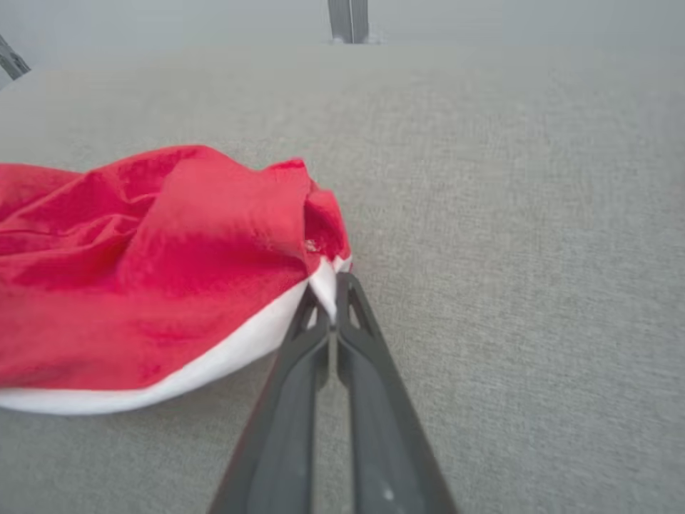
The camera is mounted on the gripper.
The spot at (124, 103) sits thirty-five centimetres from the camera.
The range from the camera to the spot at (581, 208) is twenty-two centimetres.
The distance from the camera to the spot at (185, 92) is thirty-four centimetres.
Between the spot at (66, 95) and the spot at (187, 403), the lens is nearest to the spot at (187, 403).
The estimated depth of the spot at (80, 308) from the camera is eighteen centimetres.
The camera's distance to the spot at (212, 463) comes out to seventeen centimetres.
